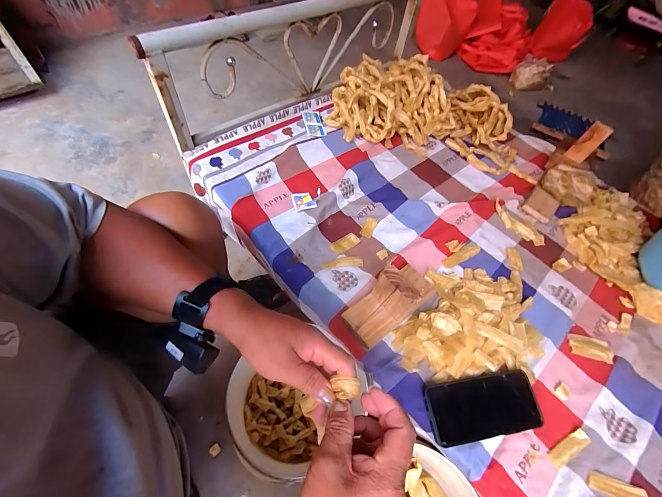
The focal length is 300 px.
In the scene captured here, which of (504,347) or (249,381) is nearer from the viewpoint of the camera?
(504,347)

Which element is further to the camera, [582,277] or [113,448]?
[582,277]

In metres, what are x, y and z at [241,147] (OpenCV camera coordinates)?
(-0.204, -0.230, 0.680)

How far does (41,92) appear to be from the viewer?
1102 mm

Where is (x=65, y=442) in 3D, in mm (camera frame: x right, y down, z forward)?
(-205, 150, 230)

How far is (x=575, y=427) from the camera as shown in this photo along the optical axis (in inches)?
17.02

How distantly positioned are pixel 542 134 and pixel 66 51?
1.899 metres

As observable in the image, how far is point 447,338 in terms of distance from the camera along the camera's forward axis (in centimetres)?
46.6

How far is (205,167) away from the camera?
2.074ft

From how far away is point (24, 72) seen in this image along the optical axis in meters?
1.046

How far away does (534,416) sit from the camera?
0.428m

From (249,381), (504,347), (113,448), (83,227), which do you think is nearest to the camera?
(113,448)

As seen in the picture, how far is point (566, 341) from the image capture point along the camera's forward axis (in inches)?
19.87

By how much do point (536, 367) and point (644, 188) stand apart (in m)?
1.065

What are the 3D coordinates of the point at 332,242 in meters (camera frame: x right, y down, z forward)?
(0.002, -0.011, 0.572)

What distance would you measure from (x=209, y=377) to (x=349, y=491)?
0.602 metres

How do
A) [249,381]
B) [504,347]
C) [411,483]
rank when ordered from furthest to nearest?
[249,381], [411,483], [504,347]

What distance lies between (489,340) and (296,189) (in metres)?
0.455

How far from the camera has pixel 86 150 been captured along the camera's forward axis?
1044 millimetres

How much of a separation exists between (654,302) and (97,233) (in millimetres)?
864

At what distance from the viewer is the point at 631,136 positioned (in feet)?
4.833

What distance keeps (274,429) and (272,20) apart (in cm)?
84.4

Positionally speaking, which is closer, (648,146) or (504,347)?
(504,347)
